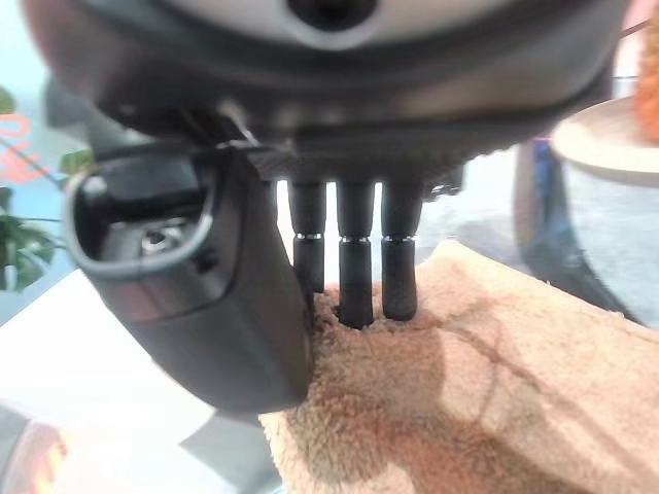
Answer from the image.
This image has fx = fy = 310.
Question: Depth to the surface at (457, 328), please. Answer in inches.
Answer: 5.0

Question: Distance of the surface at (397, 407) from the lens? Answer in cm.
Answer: 10.5

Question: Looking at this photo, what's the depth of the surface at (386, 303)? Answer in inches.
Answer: 4.9

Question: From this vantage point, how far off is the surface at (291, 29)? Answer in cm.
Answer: 3.9

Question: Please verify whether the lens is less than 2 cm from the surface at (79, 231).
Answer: no

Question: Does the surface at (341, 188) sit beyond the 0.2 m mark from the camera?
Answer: no

